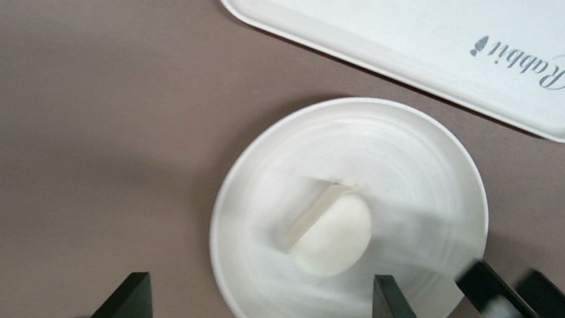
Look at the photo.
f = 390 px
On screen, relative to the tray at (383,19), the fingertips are lower.
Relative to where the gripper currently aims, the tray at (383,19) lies 3 inches right and 6 inches up.
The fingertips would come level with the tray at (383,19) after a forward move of 4 inches.
